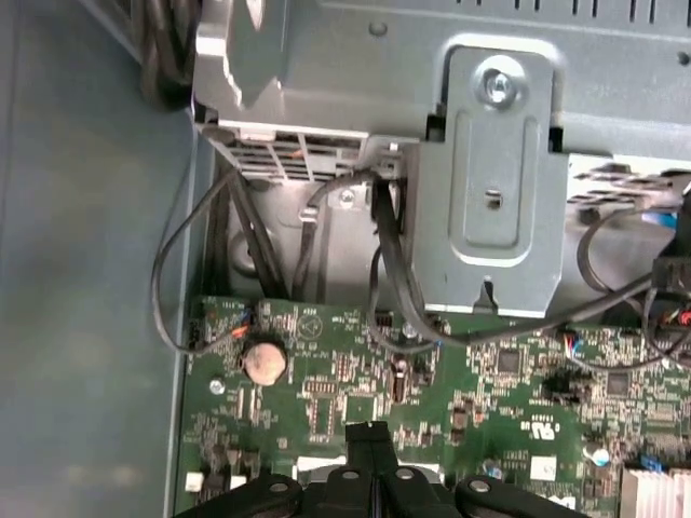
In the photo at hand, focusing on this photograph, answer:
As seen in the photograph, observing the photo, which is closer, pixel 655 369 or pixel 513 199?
pixel 513 199

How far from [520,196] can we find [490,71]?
0.135 ft

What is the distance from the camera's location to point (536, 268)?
0.135 metres

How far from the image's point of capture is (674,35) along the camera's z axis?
136 millimetres

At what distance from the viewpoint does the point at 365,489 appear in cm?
9.6

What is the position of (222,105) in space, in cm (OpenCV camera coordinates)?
(-3.8, -5.0, 13.6)

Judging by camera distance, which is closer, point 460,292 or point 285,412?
point 460,292

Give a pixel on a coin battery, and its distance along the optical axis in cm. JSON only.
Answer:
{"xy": [265, 360], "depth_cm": 20.9}

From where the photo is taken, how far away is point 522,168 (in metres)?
0.135

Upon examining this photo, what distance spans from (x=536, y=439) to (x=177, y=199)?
0.211 metres

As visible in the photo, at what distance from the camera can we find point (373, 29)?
0.136 m

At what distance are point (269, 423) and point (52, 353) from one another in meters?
0.122

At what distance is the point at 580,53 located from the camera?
0.136 m

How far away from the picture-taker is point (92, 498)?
0.458ft

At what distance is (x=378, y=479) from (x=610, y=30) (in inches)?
6.06

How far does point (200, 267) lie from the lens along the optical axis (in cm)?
22.3

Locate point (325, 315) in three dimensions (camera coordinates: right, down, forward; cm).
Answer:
(-0.9, 2.6, 21.6)

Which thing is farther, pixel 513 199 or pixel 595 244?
pixel 595 244
